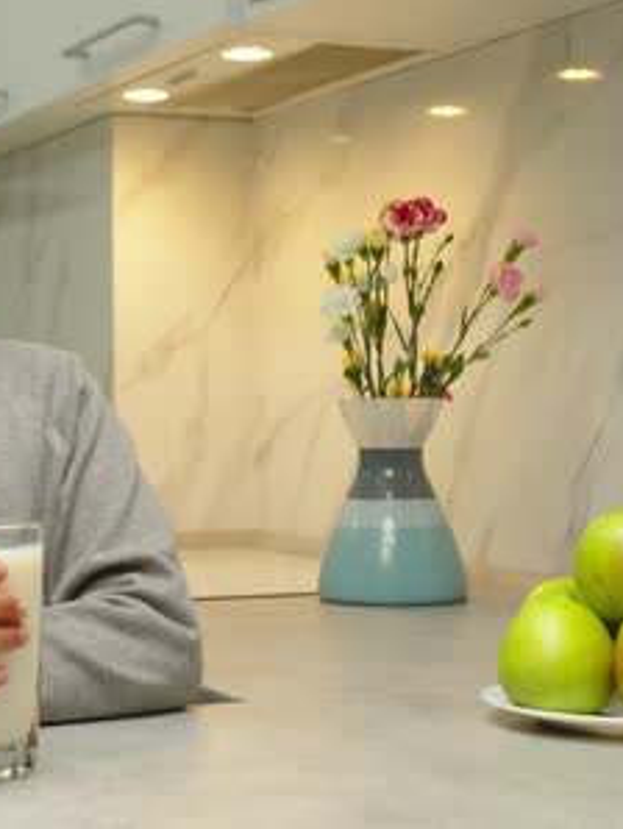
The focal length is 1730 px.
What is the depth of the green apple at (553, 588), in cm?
110.6
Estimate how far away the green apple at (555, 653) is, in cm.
103.9
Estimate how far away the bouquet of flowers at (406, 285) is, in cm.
174.8
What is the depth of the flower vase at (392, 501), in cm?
170.7
